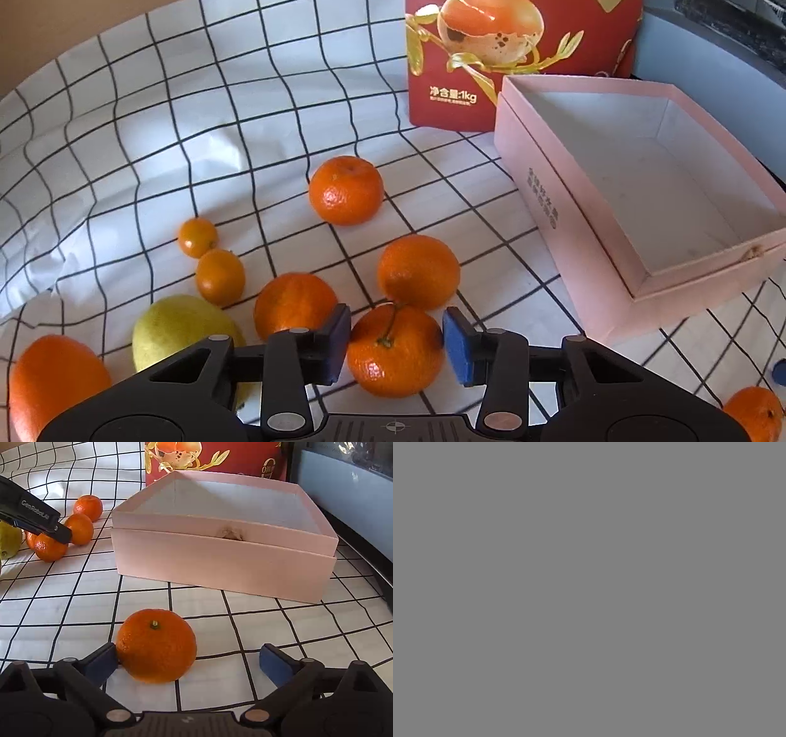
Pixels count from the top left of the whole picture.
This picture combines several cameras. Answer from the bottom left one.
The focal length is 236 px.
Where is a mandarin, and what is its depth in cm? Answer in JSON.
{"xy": [157, 650], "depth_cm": 11.1}
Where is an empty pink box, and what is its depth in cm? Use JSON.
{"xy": [223, 535], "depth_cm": 18.2}
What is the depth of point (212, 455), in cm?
32.7
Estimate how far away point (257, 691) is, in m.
0.136
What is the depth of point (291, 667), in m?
0.093
